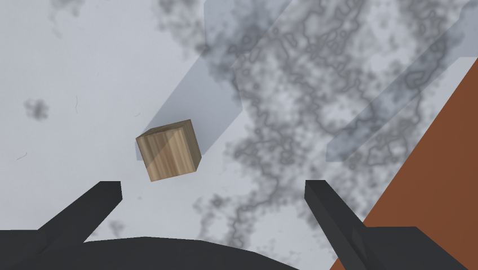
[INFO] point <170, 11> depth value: 11.6 centimetres
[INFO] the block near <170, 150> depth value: 11.0 centimetres
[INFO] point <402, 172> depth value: 13.8 centimetres
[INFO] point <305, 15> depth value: 11.7 centimetres
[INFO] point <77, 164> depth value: 13.4 centimetres
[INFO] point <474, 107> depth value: 12.9 centimetres
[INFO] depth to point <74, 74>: 12.2 centimetres
